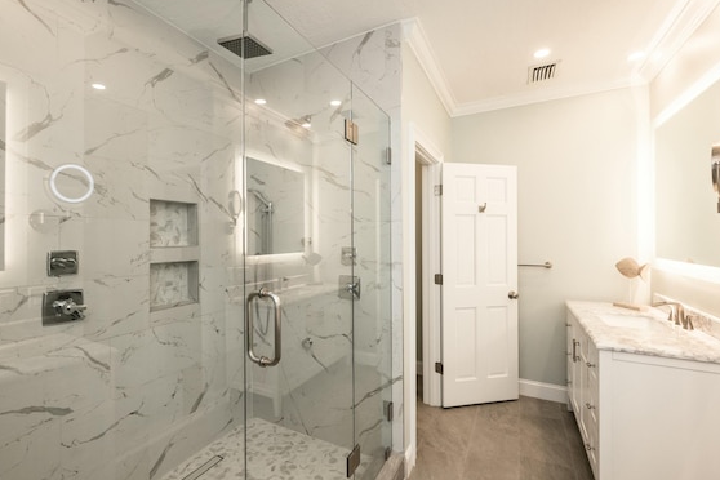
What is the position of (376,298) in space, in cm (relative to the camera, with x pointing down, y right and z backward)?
(35, 9, -209)

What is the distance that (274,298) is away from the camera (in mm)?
1360

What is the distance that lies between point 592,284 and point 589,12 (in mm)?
2021

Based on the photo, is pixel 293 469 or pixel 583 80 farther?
pixel 583 80

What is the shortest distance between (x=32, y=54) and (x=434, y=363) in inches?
118

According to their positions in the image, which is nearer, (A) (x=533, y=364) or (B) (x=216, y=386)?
(B) (x=216, y=386)

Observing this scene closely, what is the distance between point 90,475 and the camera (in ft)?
4.60

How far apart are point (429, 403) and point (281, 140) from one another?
2501 mm

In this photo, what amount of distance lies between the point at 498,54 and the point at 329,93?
57.5 inches

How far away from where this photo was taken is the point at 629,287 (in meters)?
2.92

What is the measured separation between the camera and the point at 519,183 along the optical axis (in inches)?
129

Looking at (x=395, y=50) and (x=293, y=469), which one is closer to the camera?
(x=293, y=469)

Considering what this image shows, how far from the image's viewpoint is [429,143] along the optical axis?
266cm

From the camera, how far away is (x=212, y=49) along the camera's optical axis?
1787 millimetres

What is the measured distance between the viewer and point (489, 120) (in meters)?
3.37

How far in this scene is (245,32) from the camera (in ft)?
4.82

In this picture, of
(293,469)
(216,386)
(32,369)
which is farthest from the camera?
(216,386)

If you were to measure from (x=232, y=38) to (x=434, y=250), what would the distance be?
207 cm

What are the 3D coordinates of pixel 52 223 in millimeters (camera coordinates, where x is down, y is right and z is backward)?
(-61, -1169, -1273)

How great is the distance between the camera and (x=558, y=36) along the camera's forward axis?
2346 mm

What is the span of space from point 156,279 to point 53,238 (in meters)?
0.49

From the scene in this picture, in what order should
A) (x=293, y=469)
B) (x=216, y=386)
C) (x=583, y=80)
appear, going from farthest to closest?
(x=583, y=80), (x=216, y=386), (x=293, y=469)

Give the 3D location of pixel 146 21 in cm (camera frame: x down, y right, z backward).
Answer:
(-105, -103, -163)
